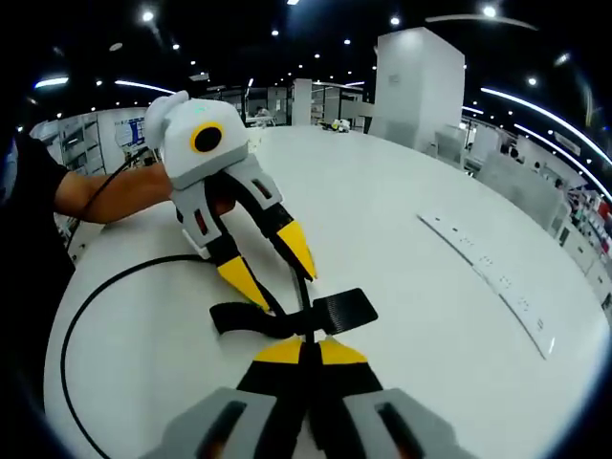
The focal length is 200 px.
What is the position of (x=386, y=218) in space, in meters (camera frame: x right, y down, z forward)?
(0.112, -0.035, 0.272)

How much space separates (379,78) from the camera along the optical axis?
2188mm

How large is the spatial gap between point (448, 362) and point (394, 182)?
1.275 ft

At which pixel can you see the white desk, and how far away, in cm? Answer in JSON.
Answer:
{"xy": [430, 316], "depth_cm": 14.4}

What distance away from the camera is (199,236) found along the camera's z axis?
139 mm

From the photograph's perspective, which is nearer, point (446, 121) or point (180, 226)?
point (180, 226)

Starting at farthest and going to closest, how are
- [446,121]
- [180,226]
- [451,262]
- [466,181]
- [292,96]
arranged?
[292,96] > [446,121] > [466,181] > [180,226] > [451,262]

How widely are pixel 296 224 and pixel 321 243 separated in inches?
2.43

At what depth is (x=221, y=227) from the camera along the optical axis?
0.15 metres

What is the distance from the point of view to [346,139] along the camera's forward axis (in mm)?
920

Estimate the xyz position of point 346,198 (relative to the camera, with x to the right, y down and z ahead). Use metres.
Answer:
(0.063, -0.072, 0.320)

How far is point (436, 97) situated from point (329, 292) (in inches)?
118.40

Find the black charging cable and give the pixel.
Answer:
(73,325)

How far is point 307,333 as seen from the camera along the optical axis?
134mm

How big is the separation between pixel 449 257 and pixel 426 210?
12.5 centimetres

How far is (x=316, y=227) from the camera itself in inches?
9.78

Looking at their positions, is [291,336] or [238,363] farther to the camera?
[291,336]

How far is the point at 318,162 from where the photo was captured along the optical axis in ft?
1.63

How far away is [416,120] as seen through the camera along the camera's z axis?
1926 mm
